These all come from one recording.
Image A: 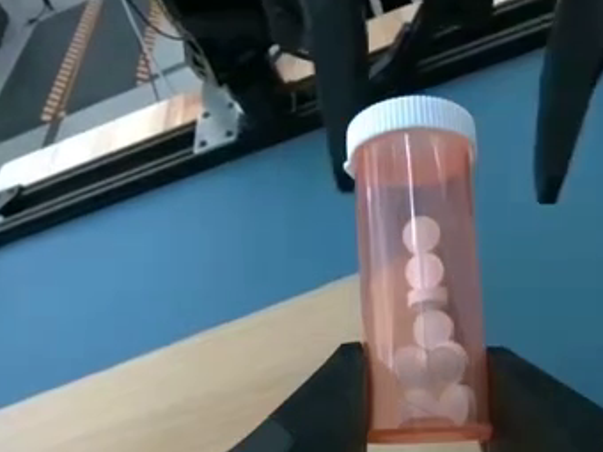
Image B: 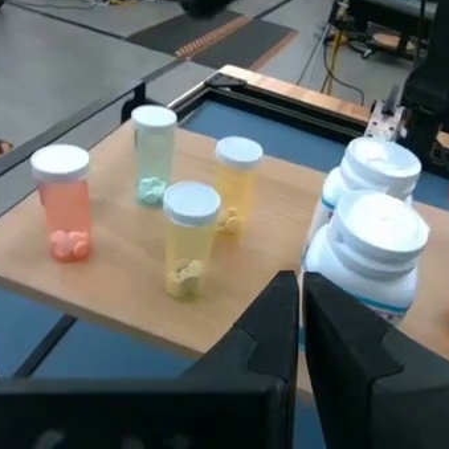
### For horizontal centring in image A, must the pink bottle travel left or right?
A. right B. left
B

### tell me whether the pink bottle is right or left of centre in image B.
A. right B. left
B

